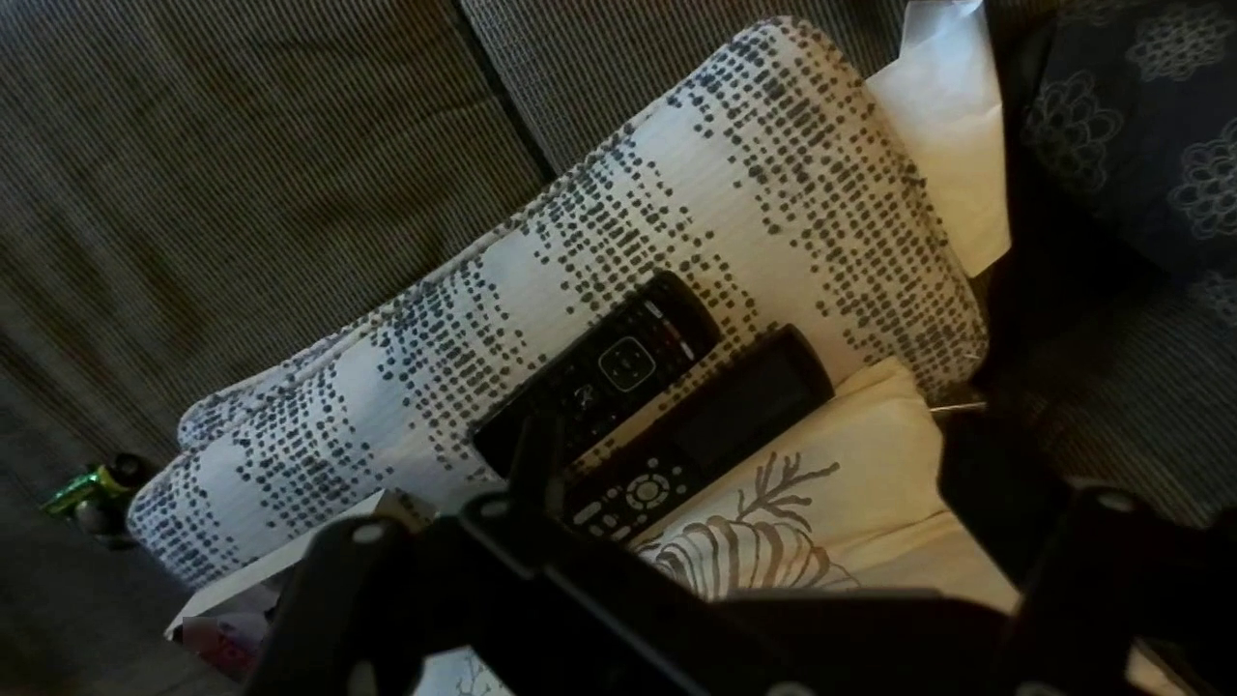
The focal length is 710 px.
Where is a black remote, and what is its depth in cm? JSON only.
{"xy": [624, 361], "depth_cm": 39.6}
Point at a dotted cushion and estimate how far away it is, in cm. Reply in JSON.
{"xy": [749, 191], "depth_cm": 40.4}
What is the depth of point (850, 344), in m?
0.436
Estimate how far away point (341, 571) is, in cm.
9.9
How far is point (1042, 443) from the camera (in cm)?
56.4
